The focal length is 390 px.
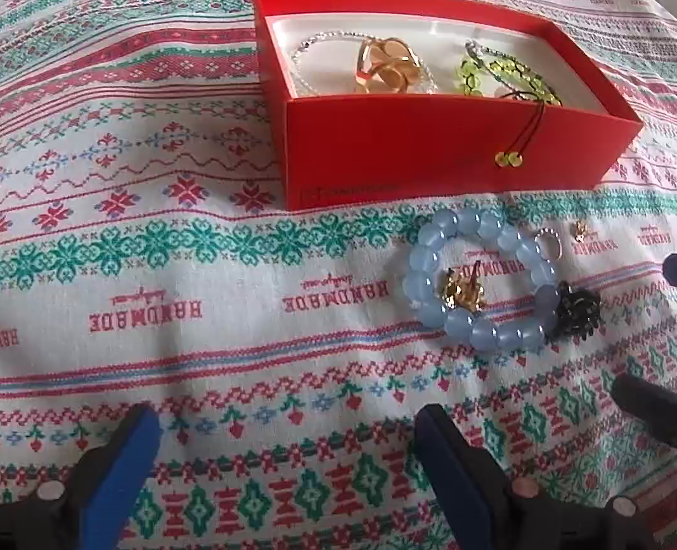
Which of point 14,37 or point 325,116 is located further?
point 14,37

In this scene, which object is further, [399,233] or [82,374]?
[399,233]

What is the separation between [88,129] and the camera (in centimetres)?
14.3

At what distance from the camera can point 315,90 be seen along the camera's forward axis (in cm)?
13.9

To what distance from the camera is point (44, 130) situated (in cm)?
14.3

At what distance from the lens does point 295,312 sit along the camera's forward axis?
0.446 feet

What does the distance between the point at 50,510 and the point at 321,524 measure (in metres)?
0.075

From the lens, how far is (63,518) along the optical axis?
0.171 ft

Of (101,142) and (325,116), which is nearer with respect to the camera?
(325,116)

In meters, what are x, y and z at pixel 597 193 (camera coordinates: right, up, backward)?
(0.152, 0.050, -0.188)

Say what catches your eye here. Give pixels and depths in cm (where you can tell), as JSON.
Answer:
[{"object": "pale blue bead bracelet", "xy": [481, 284]}, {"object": "red box", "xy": [440, 144], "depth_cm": 13.7}, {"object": "black clip", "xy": [577, 312], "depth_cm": 14.9}]

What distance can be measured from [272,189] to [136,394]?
97 millimetres

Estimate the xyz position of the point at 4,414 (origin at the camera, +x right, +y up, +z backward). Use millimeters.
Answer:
(-119, -49, -96)

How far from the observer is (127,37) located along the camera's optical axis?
0.177 m

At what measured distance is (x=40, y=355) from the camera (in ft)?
0.343

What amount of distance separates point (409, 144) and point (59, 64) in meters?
0.212

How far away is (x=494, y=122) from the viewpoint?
0.426 ft

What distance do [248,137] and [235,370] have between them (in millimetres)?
106
